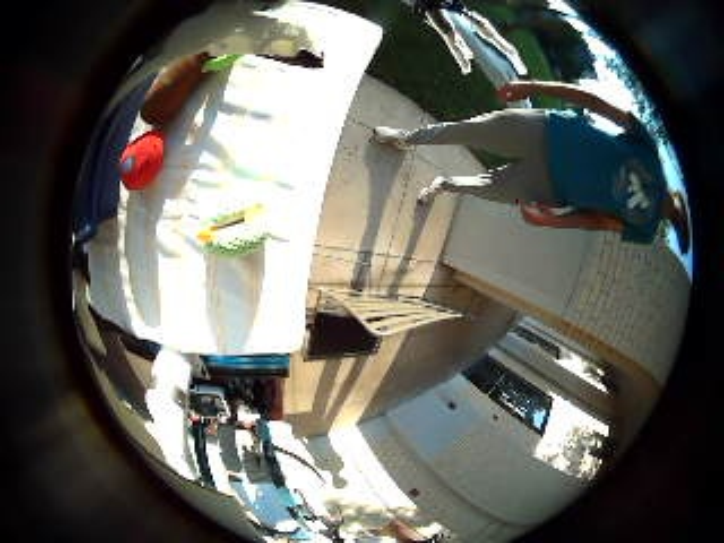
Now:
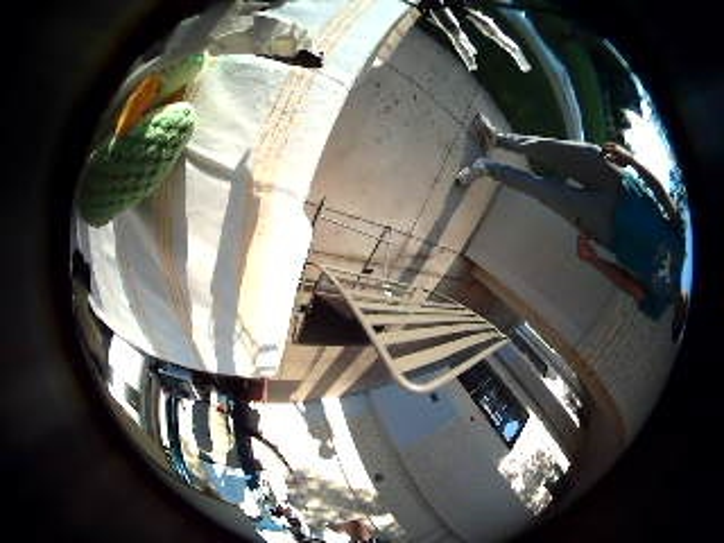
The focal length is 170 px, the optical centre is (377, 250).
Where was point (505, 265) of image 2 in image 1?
[480, 263]
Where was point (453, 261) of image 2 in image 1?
[433, 270]
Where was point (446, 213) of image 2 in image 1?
[416, 230]
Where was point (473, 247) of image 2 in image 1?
[449, 255]
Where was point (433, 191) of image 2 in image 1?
[400, 214]
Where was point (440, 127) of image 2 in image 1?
[396, 159]
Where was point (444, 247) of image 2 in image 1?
[421, 260]
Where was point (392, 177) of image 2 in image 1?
[363, 210]
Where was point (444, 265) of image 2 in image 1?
[426, 276]
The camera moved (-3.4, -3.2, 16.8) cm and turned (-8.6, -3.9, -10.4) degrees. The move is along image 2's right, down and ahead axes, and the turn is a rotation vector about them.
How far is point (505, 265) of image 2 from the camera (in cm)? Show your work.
Match in image 1: (480, 263)
Lens distortion: too large to triangulate
Depth ≈ 113.6 cm
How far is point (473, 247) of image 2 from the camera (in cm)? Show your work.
Match in image 1: (449, 255)
Lens distortion: too large to triangulate
Depth ≈ 138.2 cm
